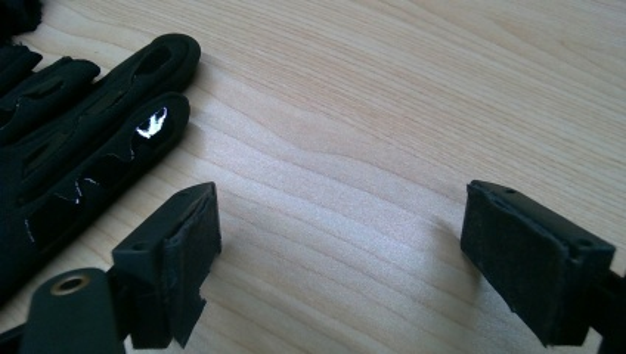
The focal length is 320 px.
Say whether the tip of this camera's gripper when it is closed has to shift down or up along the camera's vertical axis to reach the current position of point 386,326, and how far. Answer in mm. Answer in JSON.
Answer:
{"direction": "down", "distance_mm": 37}

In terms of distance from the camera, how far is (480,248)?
82mm

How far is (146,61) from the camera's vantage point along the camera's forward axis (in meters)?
0.13

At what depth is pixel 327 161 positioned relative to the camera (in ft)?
0.39

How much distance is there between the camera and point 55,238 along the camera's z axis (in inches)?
3.95

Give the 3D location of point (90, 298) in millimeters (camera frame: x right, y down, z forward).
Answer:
(-36, 20, 52)

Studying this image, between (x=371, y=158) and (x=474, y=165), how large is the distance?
0.127 feet

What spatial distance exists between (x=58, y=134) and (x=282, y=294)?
98 mm

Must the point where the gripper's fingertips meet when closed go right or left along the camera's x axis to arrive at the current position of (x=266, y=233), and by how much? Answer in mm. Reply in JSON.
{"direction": "left", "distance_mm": 24}

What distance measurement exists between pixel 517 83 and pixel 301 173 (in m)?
0.10

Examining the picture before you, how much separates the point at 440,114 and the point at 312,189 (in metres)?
0.06

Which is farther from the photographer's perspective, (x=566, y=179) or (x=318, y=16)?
(x=318, y=16)

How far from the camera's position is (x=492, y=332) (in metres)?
0.09

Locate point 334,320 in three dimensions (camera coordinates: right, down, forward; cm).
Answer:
(0.6, 4.2, 9.4)

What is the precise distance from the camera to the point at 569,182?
11.7cm

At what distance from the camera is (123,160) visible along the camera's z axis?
0.11 meters

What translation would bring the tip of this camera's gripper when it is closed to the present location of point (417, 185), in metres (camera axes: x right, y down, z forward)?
(0.029, -0.004, 0.003)

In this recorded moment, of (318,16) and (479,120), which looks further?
(318,16)

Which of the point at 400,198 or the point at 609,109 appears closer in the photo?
the point at 400,198

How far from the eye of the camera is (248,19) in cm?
16.1

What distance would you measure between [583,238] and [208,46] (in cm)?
15.4

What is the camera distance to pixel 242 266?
0.332ft

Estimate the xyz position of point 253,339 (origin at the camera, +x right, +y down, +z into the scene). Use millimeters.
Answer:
(-17, 46, 91)

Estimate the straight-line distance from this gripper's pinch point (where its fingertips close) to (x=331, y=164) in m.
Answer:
0.01

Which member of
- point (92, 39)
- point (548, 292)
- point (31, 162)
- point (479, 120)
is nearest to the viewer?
point (548, 292)

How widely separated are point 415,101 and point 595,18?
114mm

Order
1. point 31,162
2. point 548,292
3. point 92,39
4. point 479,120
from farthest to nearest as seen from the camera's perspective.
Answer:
point 92,39 → point 479,120 → point 31,162 → point 548,292
